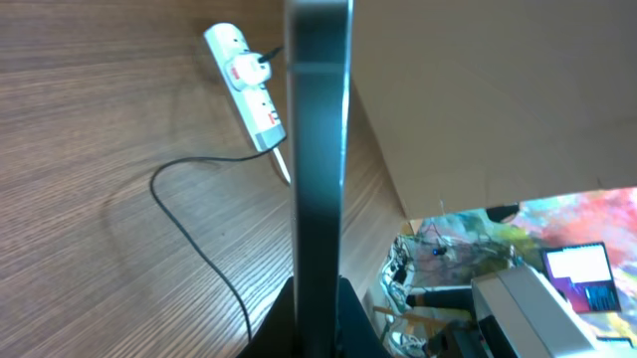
Between the spot at (555, 324) and the spot at (132, 230), the lens is nearest to the spot at (555, 324).
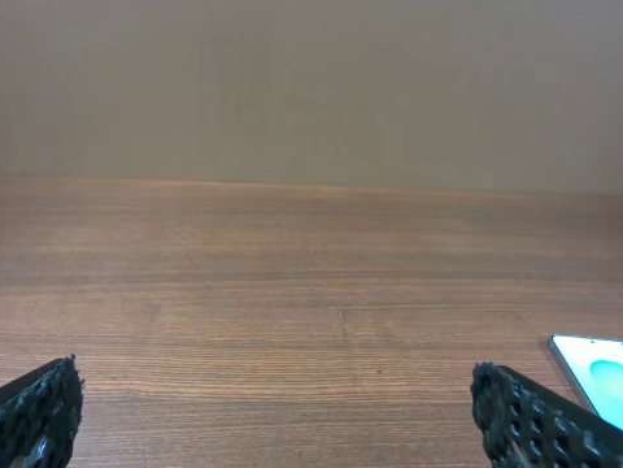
Between the spot at (204, 42) and the spot at (582, 321), the lens is nearest to the spot at (582, 321).
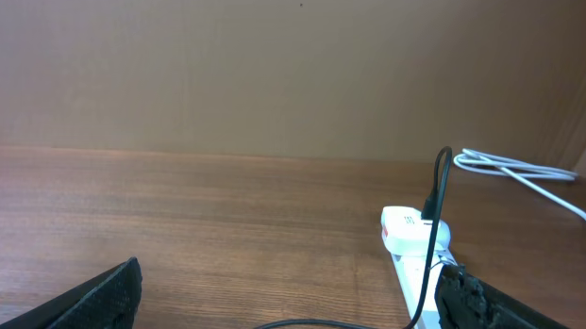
Between the spot at (458, 315) and the spot at (79, 148), the lens is nearest to the spot at (458, 315).
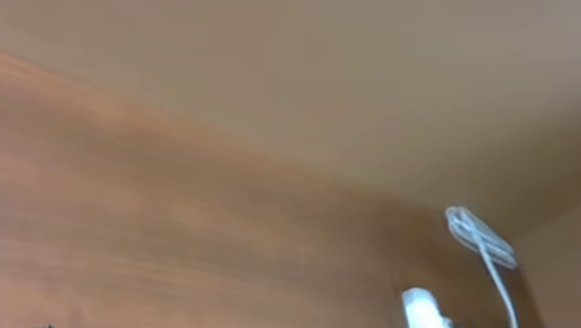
Between the spot at (48, 123) and the spot at (96, 296), the lens is nearest to the spot at (96, 296).
